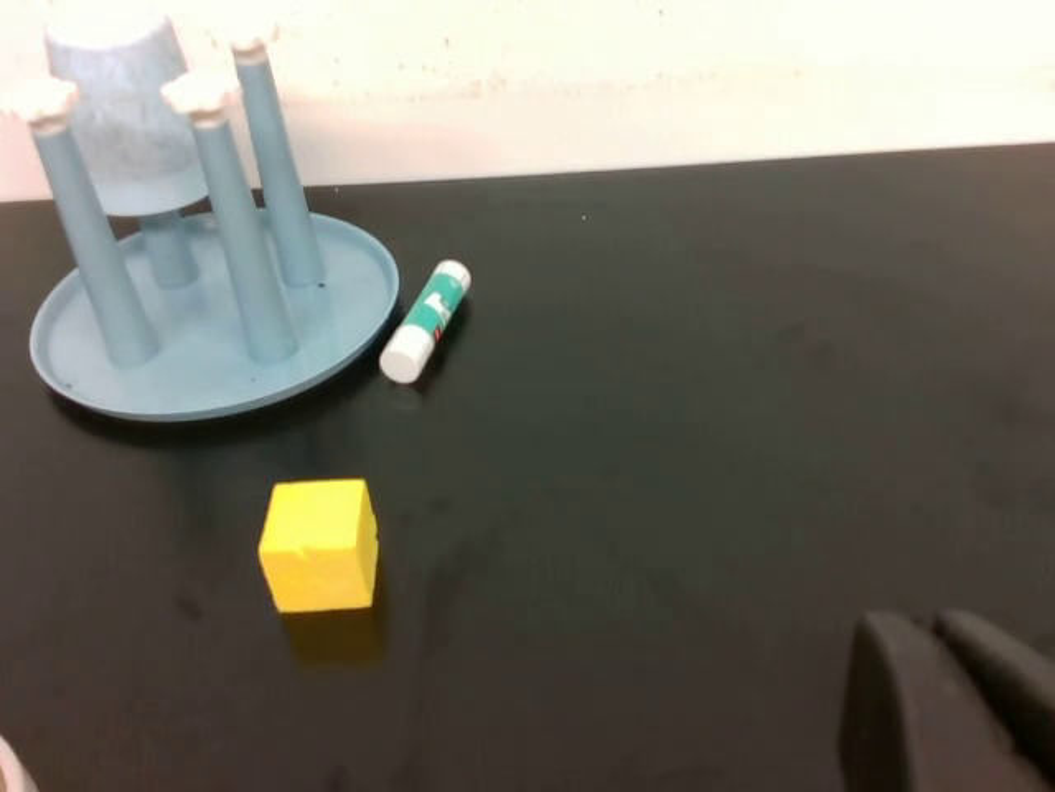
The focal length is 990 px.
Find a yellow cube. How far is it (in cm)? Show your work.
Position in the image: (320, 528)
Edges: (318, 482), (318, 611)
Size in the image = 611 - 482 = 129 px
Physical size: about 4.6 cm
Depth = focal length * physical size / size in the image = 990 * 4.6 / 129 = 35.3 cm
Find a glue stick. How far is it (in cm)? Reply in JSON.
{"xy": [407, 350], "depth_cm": 45.4}
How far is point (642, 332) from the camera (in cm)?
48.2
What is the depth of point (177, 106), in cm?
39.6
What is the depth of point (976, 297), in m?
0.491
